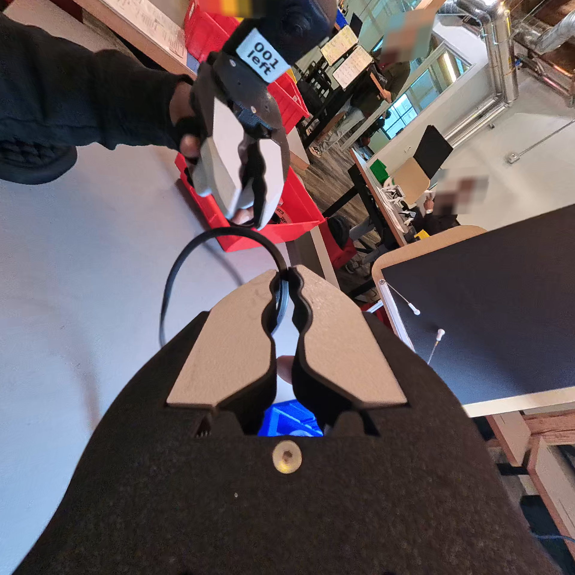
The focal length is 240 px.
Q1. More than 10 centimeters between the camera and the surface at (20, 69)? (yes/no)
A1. yes

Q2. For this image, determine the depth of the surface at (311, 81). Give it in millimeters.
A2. 3450 millimeters

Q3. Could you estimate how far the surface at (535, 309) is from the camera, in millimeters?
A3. 405 millimeters

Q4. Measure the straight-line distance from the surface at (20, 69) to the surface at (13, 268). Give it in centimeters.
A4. 19.1 centimeters

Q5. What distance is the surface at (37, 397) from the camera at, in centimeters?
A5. 22.1 centimeters

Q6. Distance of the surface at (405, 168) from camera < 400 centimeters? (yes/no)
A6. yes

